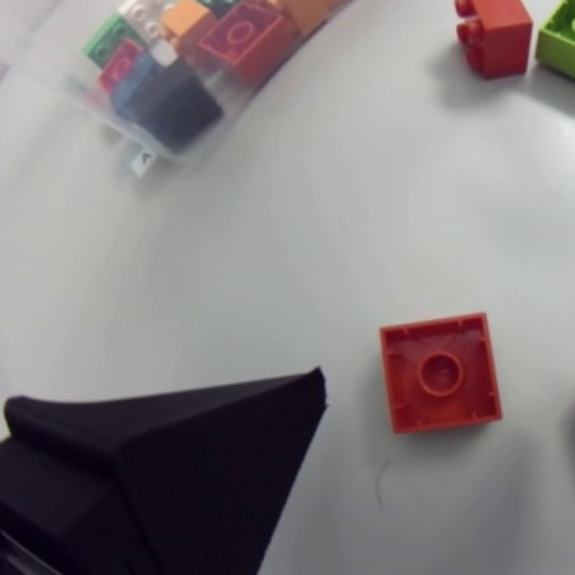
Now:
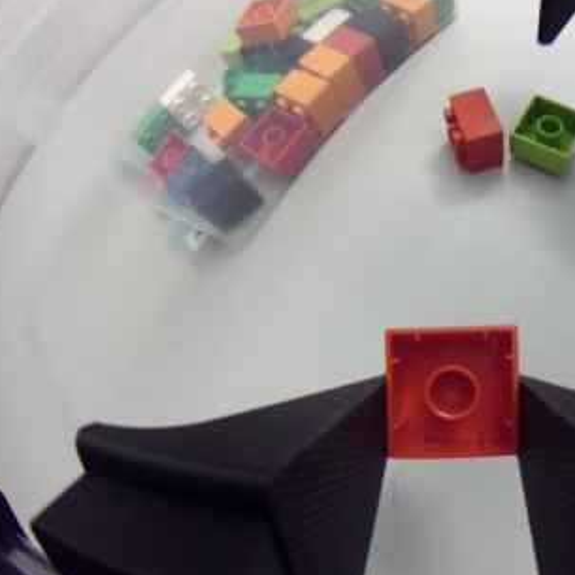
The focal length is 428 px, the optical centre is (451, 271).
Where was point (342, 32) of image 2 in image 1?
out of view
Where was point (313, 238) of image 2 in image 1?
[282, 157]
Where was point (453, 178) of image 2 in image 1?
[463, 84]
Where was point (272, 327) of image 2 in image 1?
[226, 269]
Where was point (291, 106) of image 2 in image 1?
out of view
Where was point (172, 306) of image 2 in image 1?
[114, 247]
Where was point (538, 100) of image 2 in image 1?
[572, 0]
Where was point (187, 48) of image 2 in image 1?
out of view
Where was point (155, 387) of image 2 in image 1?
[94, 347]
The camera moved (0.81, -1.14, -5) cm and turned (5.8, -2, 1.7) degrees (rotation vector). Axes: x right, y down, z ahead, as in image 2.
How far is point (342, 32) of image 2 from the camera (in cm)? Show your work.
In image 1: out of view, so can't triangulate
Depth by eye: about 19.4 cm
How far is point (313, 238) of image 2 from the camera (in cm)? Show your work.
In image 1: (282, 157)
Lens distortion: too large to triangulate
Depth by eye: about 22.3 cm
